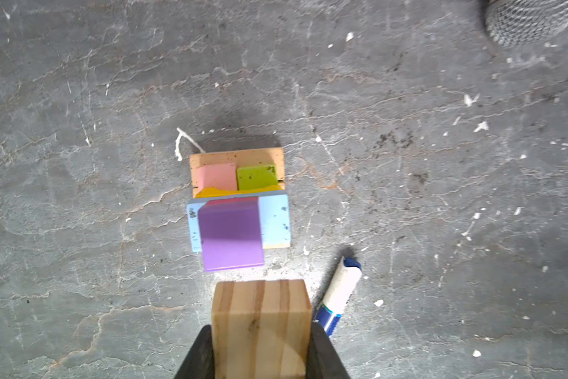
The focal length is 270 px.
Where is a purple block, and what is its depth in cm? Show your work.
Location: (229, 219)
Opposite edges: (201, 237), (260, 230)
Size in pixels = √((260 − 201)² + (237 − 230)²) = 59 px
Physical size ≈ 2.9 cm
Distance = focal length × physical size / size in pixels = 270 × 2.9 / 59 = 13.3 cm
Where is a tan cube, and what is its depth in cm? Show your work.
Location: (261, 311)
Opposite edges: (212, 337), (309, 334)
Size in pixels = √((309 − 212)² + (337 − 334)²) = 97 px
Physical size ≈ 2.9 cm
Distance = focal length × physical size / size in pixels = 270 × 2.9 / 97 = 8.1 cm
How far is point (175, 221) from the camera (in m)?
0.236
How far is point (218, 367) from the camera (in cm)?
8.2
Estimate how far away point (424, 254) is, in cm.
24.5
